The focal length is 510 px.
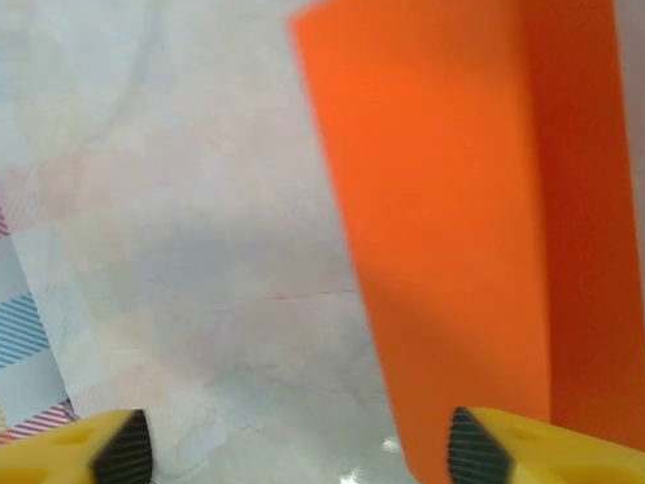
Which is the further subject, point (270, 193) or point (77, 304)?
point (77, 304)

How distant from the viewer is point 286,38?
197 millimetres

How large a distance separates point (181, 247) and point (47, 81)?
7.42 inches

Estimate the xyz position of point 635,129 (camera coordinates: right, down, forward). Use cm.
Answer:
(7.7, -2.8, 12.9)

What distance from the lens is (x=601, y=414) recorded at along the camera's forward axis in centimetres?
15.1

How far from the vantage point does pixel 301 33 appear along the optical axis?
17.6 cm

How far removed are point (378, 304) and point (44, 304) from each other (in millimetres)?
561

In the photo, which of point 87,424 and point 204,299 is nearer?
point 87,424

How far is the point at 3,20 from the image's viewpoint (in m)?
0.402

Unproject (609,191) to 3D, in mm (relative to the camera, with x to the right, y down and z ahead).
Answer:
(73, -13, 134)

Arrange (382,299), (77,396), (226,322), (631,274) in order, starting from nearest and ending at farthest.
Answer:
(631,274), (382,299), (226,322), (77,396)

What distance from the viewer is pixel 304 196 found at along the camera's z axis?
0.721 feet

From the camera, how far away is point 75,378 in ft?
2.038

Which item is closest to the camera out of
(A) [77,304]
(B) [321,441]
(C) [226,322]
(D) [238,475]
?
(B) [321,441]

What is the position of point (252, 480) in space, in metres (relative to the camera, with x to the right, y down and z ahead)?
(-0.049, 0.166, 0.351)

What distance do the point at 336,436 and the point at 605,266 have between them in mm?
168

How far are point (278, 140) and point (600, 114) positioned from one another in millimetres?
126

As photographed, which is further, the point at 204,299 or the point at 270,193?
the point at 204,299

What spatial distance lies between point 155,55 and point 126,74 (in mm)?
37

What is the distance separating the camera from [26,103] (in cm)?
42.5

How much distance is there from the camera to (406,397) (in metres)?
0.201

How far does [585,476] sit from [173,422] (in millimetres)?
406

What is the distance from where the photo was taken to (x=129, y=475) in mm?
82
